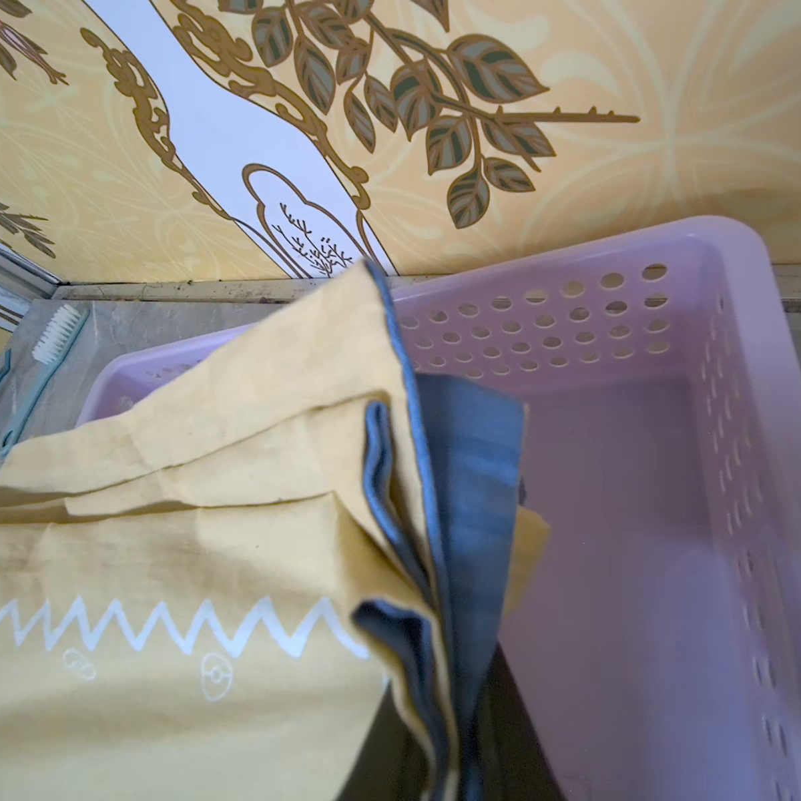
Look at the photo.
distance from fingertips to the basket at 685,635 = 12.8 cm
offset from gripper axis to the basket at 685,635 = 9.4 cm right; 6.5 cm down
